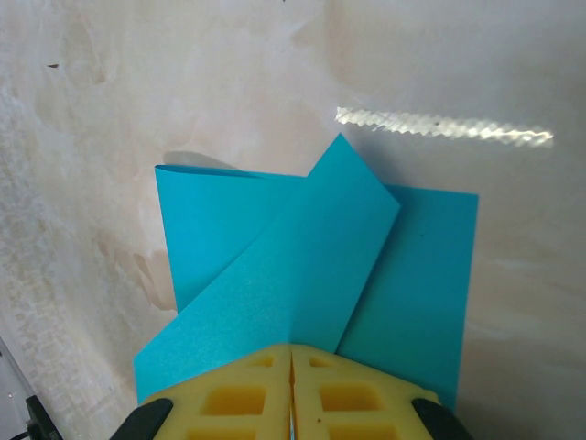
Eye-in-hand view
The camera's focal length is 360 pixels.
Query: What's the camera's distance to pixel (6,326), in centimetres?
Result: 43.6
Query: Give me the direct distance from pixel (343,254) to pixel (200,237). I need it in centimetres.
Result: 4.9
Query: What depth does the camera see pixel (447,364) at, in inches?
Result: 2.6
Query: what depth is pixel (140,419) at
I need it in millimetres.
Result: 58
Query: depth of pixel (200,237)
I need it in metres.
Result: 0.105
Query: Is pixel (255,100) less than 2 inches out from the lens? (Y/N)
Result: N
